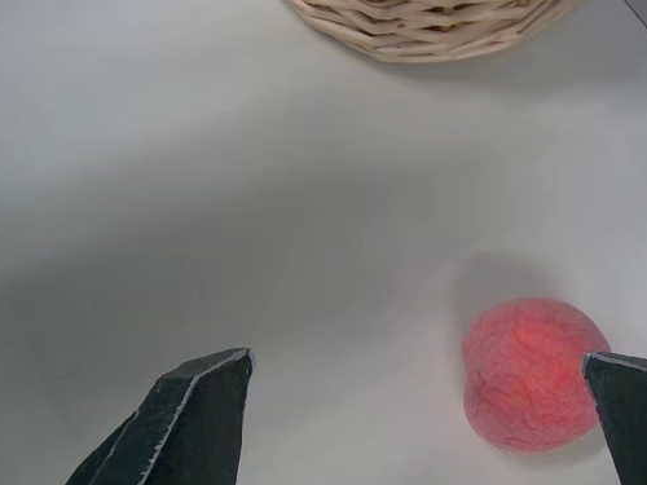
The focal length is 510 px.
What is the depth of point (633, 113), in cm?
27.0
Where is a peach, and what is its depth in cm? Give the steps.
Pixel: (529, 373)
Endpoints: (536, 298), (536, 452)
Apparent size = 452 − 298 = 154 px
Real size ≈ 5.5 cm
Depth = focal length × real size / apparent size = 510 × 5.5 / 154 = 18.2 cm
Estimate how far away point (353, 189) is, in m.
0.23
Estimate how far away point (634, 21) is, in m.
0.29
